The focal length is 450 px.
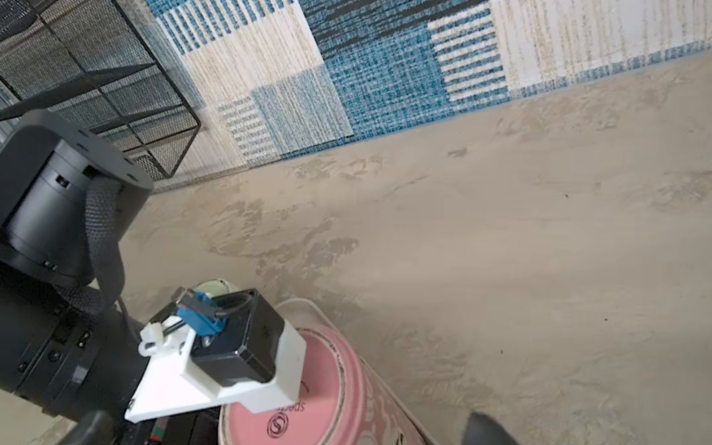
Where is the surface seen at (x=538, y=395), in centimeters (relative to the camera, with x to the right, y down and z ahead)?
(11.3, 10.3, 32.1)

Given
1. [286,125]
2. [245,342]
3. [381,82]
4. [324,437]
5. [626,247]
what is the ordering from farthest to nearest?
[286,125]
[381,82]
[626,247]
[324,437]
[245,342]

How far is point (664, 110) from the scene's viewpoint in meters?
0.453

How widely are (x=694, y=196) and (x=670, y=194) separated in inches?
0.55

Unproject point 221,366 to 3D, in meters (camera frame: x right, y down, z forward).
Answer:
(-0.058, 0.057, 0.190)

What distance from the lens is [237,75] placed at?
64.0 cm

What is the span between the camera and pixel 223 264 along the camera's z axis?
21.67 inches

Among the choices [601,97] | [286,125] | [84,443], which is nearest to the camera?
[84,443]

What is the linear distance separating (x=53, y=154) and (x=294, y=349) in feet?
0.456

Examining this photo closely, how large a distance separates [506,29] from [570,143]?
15.8 cm

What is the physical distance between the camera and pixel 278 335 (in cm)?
20.5

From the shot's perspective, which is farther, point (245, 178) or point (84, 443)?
point (245, 178)

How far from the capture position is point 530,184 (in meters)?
0.452

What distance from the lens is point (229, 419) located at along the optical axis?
24.2 cm

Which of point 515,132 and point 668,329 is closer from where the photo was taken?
point 668,329

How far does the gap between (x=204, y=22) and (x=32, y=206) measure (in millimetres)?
485

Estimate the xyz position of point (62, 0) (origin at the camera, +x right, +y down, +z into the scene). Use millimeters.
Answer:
(-427, -302, 578)

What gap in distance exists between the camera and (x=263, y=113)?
2.206 feet

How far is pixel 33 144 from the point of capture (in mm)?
180

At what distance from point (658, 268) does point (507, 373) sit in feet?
0.414

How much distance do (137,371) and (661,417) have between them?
0.956 feet

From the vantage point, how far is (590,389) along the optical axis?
12.35 inches

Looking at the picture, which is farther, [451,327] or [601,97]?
[601,97]
